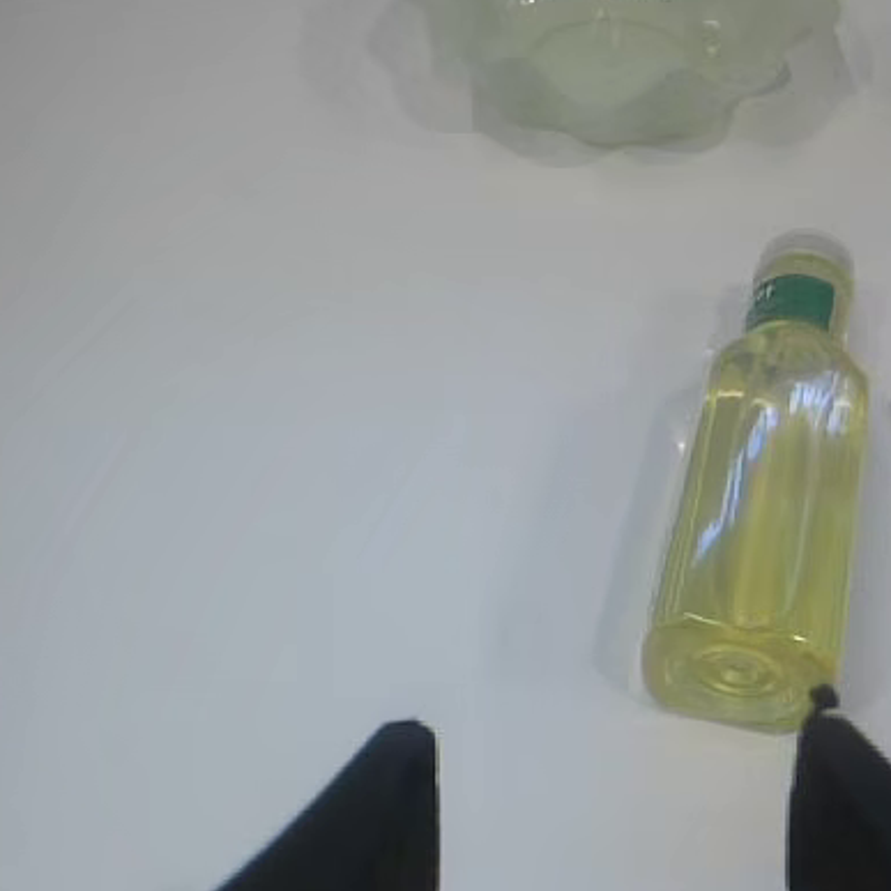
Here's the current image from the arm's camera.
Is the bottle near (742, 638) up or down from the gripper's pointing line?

down

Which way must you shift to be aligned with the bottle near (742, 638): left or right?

right

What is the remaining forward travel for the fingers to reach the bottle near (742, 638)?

20.7 centimeters

